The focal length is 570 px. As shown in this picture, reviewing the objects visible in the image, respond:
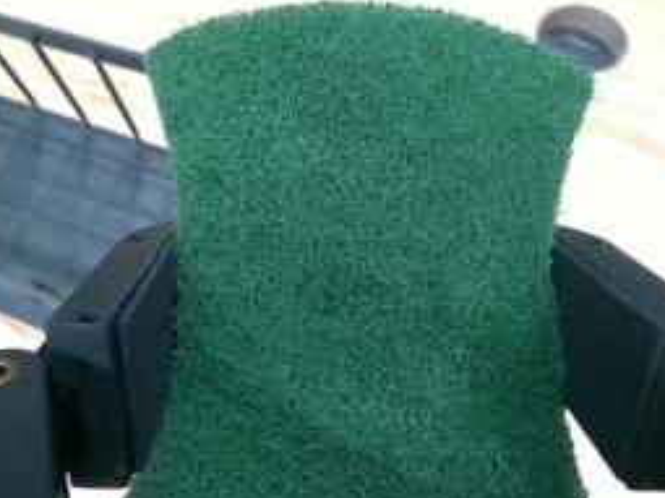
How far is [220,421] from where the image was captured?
8.0 cm

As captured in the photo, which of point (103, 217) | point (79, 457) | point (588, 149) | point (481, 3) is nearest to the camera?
point (79, 457)

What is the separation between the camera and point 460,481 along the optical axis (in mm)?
77

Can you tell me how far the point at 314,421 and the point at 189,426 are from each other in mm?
18

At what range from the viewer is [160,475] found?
8.0 cm

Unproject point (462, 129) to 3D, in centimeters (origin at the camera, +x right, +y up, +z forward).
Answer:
(1.8, 1.7, 8.0)

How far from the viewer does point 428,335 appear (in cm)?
8.0

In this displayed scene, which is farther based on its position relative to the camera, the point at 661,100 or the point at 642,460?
the point at 661,100

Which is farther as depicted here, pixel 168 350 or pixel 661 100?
pixel 661 100

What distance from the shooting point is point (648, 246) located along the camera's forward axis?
10.78 inches

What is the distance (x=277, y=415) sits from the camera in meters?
0.079

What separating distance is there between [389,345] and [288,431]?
1.8 cm

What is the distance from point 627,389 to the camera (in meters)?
0.074

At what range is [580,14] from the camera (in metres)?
0.337

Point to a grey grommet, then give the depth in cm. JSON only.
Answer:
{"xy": [580, 35], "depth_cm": 33.7}

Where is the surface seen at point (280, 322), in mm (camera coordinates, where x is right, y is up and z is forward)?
(-7, -10, 80)

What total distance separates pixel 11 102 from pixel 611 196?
0.972ft

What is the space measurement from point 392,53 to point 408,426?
0.170 feet
